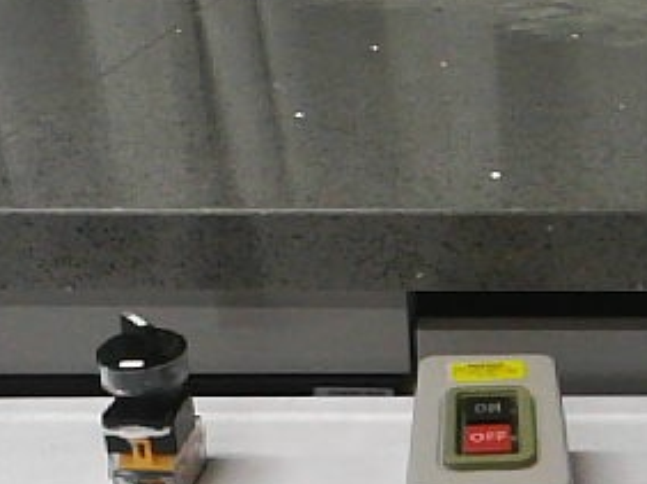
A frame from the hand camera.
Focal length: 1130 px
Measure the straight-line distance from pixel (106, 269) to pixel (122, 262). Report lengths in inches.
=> 0.3 in
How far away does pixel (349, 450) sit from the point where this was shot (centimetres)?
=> 49.0 cm
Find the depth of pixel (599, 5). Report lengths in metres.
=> 0.959 m
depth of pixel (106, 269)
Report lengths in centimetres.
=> 52.1 cm
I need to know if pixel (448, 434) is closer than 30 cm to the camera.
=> no
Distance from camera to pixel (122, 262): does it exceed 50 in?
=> no
